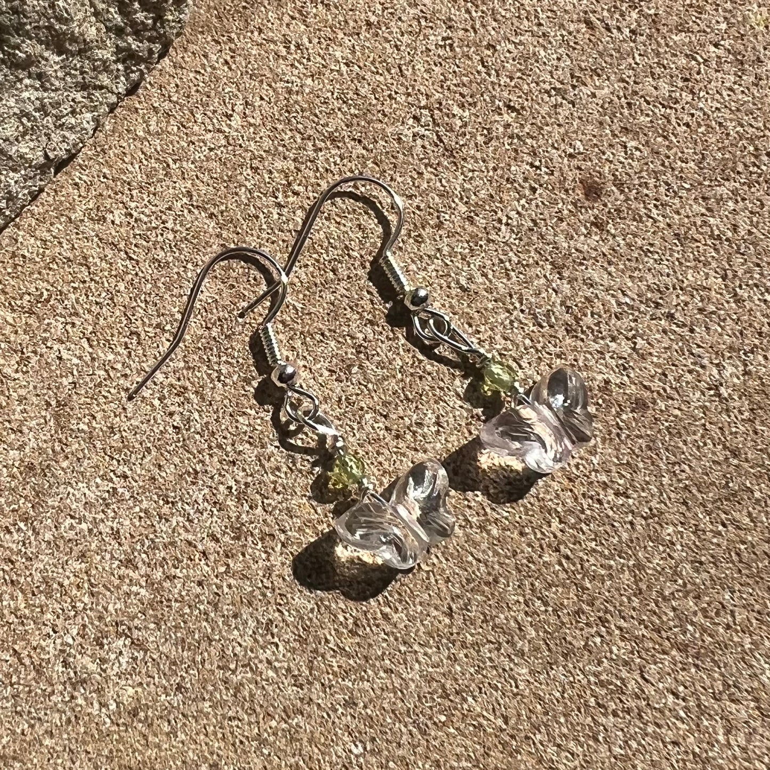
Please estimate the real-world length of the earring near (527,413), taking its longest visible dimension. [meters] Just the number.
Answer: 0.041
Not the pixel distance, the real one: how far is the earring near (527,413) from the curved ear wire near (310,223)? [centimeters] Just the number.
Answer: 3.4
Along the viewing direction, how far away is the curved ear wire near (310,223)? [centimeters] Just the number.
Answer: 13.6
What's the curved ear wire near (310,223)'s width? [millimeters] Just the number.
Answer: 15
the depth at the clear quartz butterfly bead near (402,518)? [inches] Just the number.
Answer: 5.0
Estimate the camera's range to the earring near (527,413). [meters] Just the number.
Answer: 0.131
